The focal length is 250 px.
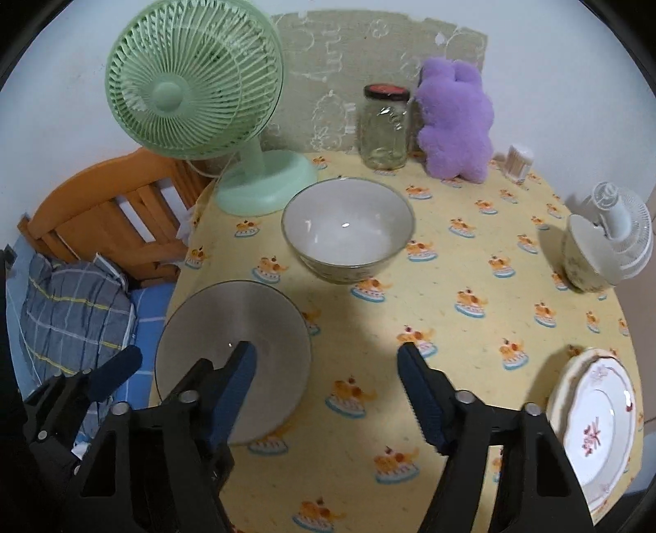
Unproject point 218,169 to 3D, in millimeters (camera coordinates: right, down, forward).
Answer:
(-227, -236, 464)

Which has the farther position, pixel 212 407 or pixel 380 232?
pixel 380 232

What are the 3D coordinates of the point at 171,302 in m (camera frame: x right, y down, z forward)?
(-0.192, 0.027, 0.273)

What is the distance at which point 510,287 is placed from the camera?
250mm

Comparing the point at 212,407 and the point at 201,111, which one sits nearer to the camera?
the point at 212,407

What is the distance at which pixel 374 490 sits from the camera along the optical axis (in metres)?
0.15

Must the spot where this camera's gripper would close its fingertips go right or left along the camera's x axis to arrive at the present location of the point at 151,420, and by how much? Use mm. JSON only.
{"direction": "left", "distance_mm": 62}

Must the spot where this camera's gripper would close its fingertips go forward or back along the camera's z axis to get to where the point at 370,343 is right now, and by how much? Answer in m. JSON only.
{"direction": "forward", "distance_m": 0.103}

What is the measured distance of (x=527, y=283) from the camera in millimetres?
251

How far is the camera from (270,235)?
12.60 inches

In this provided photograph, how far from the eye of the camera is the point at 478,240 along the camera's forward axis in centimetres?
29.3

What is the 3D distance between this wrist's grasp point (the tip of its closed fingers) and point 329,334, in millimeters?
112

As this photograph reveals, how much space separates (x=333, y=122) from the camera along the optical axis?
1.305ft

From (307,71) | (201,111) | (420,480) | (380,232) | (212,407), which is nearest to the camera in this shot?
(212,407)

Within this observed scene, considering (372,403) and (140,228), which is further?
(140,228)

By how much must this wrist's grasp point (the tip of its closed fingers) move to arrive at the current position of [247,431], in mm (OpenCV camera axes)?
(-51, 59, 6)

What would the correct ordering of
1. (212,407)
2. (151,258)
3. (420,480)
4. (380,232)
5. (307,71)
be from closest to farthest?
(212,407), (420,480), (380,232), (307,71), (151,258)

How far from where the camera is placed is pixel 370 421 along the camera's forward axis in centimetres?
19.2

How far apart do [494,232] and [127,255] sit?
0.94 meters

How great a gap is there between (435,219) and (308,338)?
254mm

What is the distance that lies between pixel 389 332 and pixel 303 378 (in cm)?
11.4

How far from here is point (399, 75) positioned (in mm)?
313

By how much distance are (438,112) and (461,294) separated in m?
0.28

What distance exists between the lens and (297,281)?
27.7 centimetres

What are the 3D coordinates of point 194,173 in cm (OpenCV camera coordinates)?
(-26.5, -21.6, 42.7)

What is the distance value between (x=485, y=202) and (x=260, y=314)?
0.37 meters

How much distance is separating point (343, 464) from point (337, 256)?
0.689 feet
